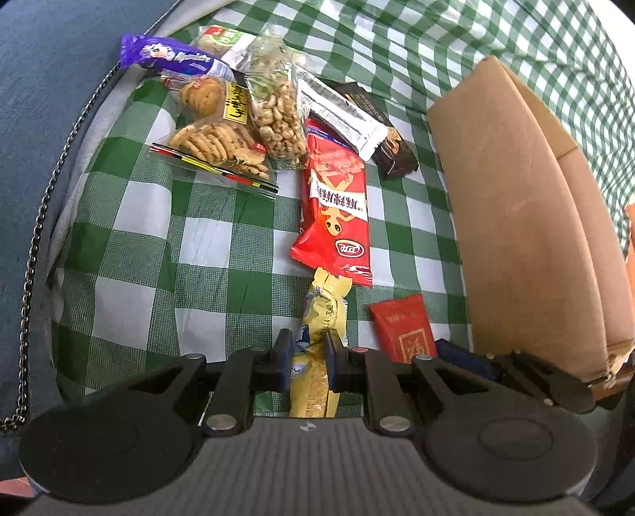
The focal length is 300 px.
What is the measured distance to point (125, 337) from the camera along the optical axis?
12.1 centimetres

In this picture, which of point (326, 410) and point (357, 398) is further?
point (357, 398)

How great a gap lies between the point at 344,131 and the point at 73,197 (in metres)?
0.213

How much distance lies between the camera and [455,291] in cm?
25.1

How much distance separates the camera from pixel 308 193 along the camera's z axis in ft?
0.674

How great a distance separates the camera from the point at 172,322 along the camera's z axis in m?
0.140

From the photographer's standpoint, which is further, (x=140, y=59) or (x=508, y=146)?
(x=508, y=146)

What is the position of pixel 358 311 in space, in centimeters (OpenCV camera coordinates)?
(3.4, 3.2, 20.2)

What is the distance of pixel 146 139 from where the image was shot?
15.2 cm

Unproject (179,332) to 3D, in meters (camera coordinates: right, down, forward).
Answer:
(-0.073, 0.038, 0.151)

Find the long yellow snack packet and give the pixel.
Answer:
(320, 349)

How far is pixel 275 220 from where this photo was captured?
20.0 cm

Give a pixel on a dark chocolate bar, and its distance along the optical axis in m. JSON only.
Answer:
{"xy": [391, 148], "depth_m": 0.254}

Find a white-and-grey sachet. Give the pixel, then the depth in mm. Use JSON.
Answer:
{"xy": [341, 115], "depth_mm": 231}

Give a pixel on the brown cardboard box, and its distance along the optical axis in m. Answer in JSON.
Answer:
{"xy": [516, 222], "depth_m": 0.208}

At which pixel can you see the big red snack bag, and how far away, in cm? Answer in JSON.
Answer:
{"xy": [336, 206], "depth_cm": 21.2}

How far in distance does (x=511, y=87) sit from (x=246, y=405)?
1.093 feet

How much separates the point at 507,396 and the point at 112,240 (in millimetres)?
179

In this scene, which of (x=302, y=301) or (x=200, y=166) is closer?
(x=200, y=166)

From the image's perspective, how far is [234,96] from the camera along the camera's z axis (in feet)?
0.512

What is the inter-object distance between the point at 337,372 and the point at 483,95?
0.317 meters

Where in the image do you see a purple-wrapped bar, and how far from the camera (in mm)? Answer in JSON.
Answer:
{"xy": [174, 58], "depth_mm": 155}

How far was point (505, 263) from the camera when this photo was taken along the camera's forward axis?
0.718 ft
